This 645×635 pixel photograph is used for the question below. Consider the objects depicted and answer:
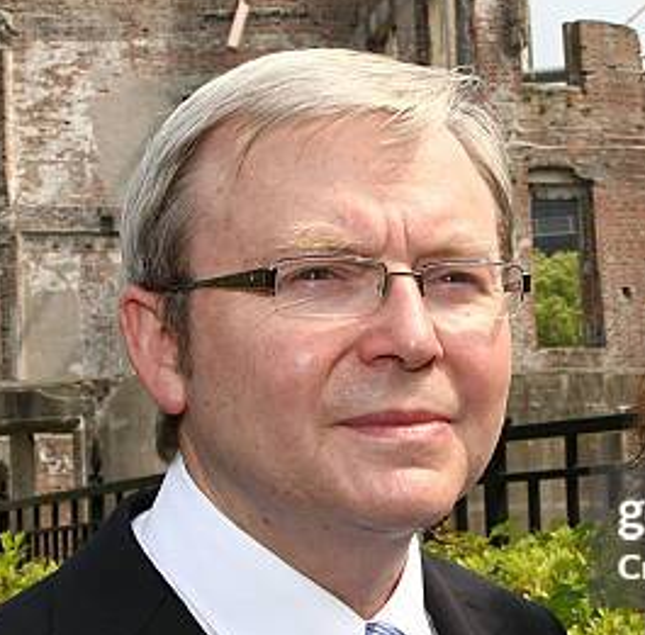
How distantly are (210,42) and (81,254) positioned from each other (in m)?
4.54

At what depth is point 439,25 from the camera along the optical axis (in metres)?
29.0

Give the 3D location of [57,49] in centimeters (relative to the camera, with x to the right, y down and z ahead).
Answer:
(-457, -463, 3300)

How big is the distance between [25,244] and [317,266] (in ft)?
98.7

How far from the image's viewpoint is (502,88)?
26.5 meters

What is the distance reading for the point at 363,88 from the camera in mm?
2408

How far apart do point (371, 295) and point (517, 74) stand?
81.4ft

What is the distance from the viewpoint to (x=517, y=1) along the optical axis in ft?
87.7

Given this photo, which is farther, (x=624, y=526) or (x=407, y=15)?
(x=407, y=15)

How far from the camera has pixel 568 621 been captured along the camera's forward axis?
13.6 ft

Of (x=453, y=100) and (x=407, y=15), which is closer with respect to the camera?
(x=453, y=100)

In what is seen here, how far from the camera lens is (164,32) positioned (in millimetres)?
33302

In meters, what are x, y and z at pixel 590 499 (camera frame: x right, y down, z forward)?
(1.16, 0.79, 8.12)

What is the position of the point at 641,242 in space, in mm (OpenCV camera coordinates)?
(4564, -1081, 26843)

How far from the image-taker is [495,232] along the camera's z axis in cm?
252

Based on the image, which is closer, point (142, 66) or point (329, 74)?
point (329, 74)

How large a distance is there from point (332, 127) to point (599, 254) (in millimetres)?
24584

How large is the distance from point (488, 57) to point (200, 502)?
24.5 meters

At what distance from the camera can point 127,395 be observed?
18944mm

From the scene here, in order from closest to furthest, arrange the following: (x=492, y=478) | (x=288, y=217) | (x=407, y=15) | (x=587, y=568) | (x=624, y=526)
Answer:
(x=288, y=217) < (x=624, y=526) < (x=587, y=568) < (x=492, y=478) < (x=407, y=15)

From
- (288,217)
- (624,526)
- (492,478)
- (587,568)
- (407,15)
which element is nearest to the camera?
(288,217)

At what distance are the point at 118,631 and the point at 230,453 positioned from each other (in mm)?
261

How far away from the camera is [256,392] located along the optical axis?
2.40 metres
